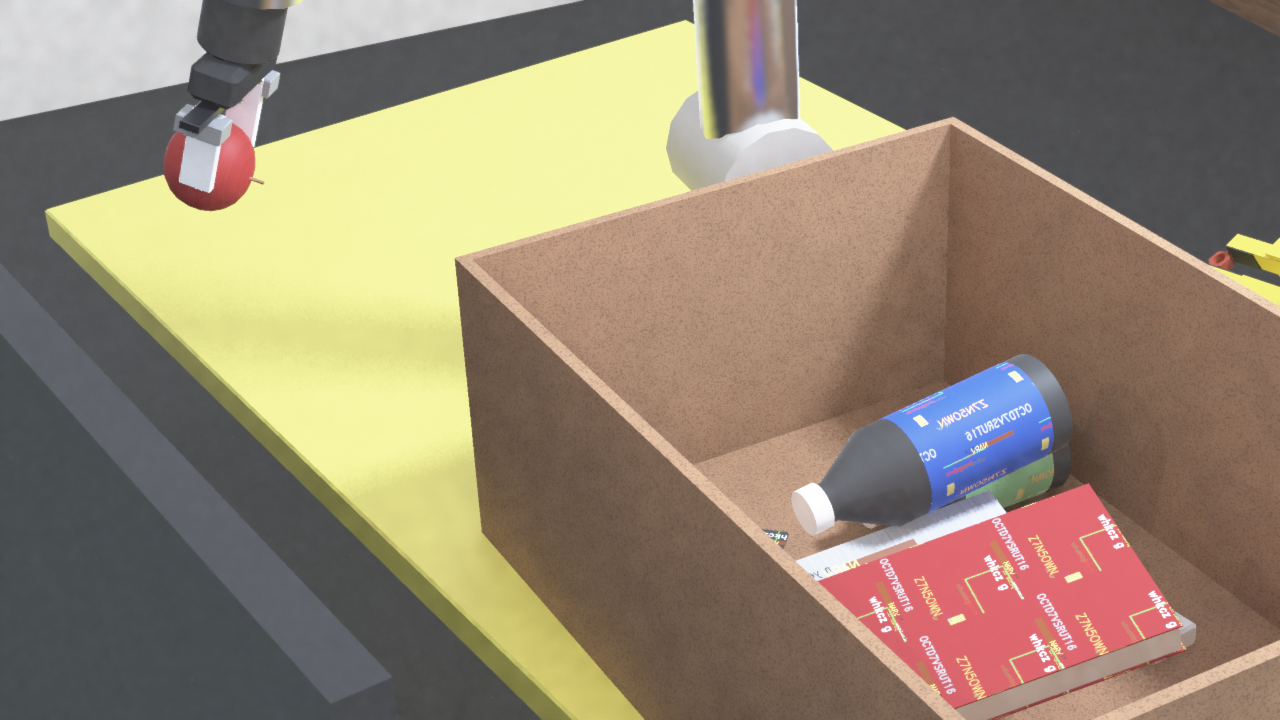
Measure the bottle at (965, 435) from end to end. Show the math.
Real size ≈ 18.9 cm
Edge pixels: (797, 516), (1062, 390)
Apparent size = √((1062 - 797)² + (516 - 390)²) = 293 px
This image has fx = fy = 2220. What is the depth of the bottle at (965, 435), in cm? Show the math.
Distance from the camera = focal length × real size / apparent size = 2220 × 18.9 / 293 = 143.2 cm
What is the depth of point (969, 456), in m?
1.39
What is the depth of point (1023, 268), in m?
1.58
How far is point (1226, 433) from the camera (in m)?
1.42
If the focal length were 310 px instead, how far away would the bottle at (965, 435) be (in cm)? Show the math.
Distance from the camera = focal length × real size / apparent size = 310 × 18.9 / 293 = 20.0 cm
